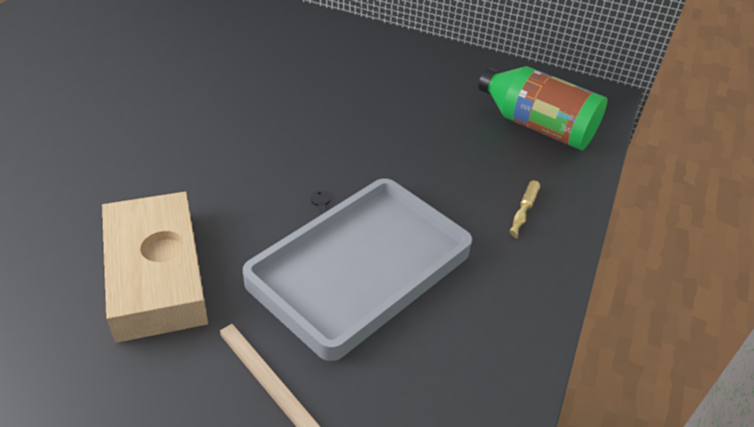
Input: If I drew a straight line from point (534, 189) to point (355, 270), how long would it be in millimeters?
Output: 232
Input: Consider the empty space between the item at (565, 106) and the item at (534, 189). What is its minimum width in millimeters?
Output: 80
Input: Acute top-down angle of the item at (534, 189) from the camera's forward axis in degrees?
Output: 21
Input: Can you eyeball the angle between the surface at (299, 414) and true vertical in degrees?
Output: 90
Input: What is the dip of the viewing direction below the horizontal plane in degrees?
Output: 44
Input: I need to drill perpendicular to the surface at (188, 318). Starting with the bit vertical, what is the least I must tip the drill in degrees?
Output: 90
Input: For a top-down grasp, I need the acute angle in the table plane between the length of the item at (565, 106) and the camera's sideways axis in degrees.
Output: 35
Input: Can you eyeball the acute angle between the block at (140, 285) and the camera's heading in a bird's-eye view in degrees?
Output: 20
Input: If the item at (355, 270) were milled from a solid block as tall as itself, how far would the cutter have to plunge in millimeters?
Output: 13
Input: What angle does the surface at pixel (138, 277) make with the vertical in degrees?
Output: 90
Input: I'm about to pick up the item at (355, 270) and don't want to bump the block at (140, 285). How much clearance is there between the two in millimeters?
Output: 39
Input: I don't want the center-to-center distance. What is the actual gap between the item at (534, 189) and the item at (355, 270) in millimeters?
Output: 49
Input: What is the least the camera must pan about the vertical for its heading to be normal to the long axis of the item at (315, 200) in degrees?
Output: 79
